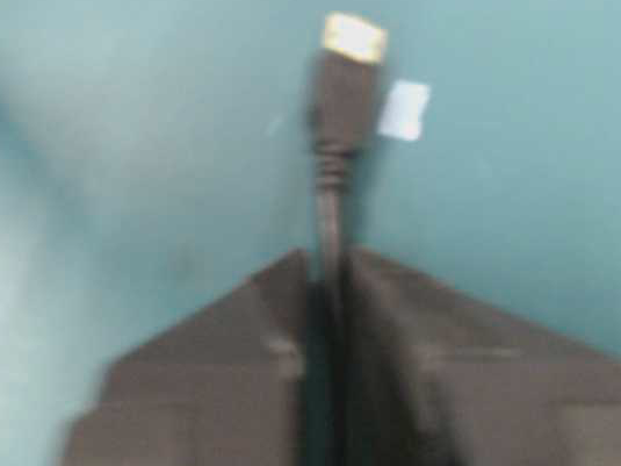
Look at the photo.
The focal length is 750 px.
The image puts the spot at pixel x=254, y=56 at a depth of 16.7 cm.
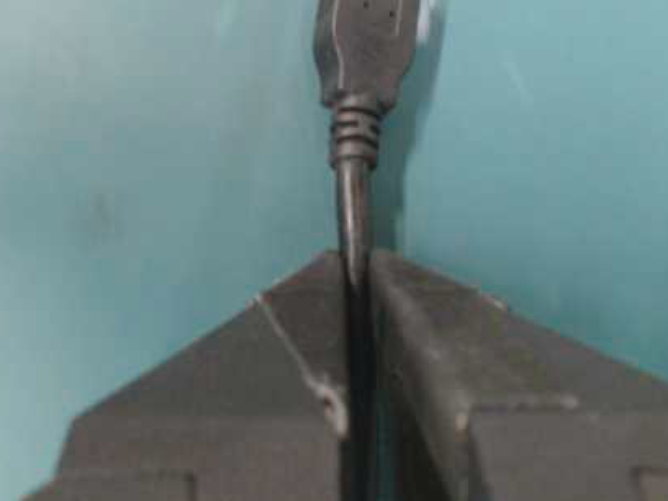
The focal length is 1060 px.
The image puts the spot at pixel x=500, y=210 at a depth of 15.8 cm.
